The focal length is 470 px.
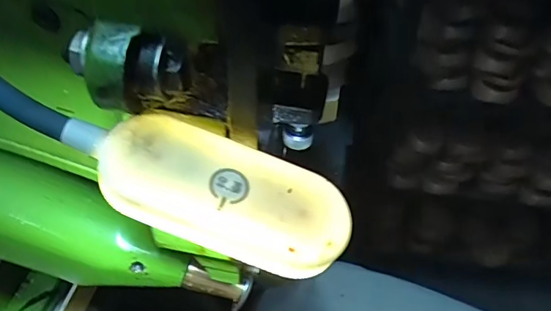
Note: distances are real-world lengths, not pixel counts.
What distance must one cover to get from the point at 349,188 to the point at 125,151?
2.991ft

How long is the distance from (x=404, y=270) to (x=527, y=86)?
519 millimetres

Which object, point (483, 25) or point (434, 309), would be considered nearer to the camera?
point (434, 309)

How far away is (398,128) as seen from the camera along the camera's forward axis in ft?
2.969

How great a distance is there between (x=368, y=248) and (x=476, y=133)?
381 mm

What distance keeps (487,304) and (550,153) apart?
0.439m

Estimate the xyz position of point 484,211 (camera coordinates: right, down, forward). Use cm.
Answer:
(46.4, 12.4, 104.2)

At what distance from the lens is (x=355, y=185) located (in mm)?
1016

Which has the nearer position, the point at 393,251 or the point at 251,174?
the point at 251,174

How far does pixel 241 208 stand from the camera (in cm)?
14.4

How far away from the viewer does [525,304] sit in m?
1.155

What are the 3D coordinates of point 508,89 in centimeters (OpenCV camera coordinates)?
(42.1, -11.8, 84.7)

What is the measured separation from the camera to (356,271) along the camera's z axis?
2.187 ft

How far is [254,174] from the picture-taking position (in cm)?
15.1

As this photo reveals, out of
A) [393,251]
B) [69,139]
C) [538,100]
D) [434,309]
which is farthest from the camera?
[393,251]

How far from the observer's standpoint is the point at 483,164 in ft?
3.147

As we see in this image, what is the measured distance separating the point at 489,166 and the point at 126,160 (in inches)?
37.36

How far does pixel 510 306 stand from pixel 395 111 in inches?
25.01

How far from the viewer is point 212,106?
156 millimetres

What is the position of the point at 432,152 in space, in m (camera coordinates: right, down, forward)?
(0.321, -0.005, 0.959)

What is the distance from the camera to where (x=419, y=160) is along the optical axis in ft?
3.192

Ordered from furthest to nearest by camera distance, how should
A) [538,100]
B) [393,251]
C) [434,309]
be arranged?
[393,251] → [538,100] → [434,309]

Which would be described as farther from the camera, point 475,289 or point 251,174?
point 475,289
